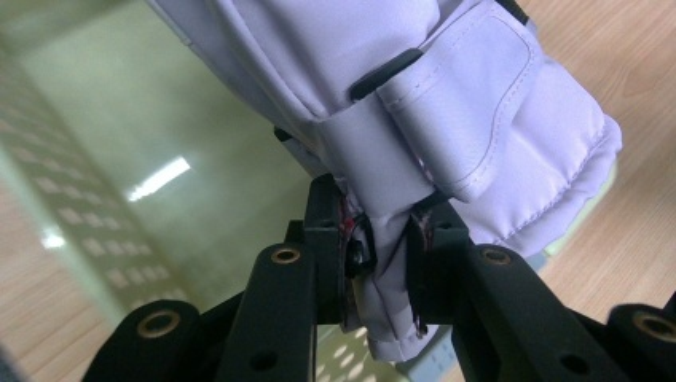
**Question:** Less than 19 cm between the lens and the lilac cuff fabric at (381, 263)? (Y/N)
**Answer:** Y.

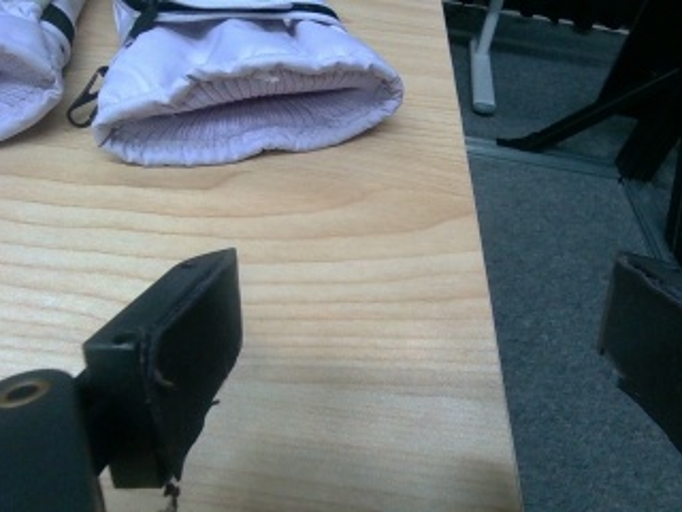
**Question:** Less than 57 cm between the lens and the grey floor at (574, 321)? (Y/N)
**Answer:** N.

